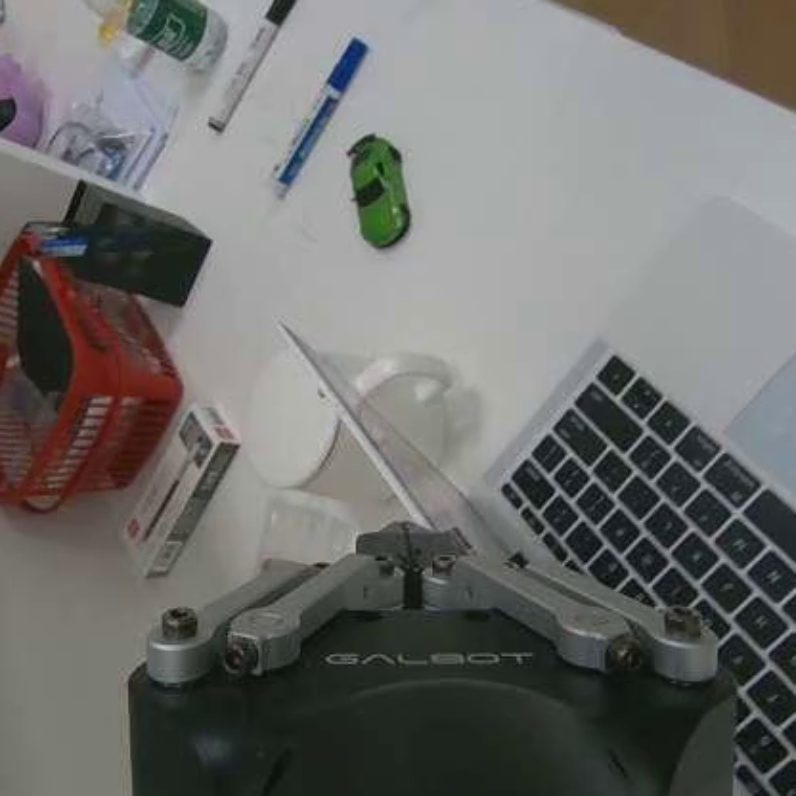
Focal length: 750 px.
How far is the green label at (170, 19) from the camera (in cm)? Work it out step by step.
Actual size ≈ 7.0 cm
Edge pixels: (134, 0), (202, 37)
Size in pixels = √((202 - 134)² + (37 - 0)²) = 77 px
Distance = focal length × actual size / size in pixels = 750 × 7.0 / 77 = 68.2 cm
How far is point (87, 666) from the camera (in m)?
0.581
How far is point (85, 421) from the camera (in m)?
0.624
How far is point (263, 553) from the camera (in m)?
0.573
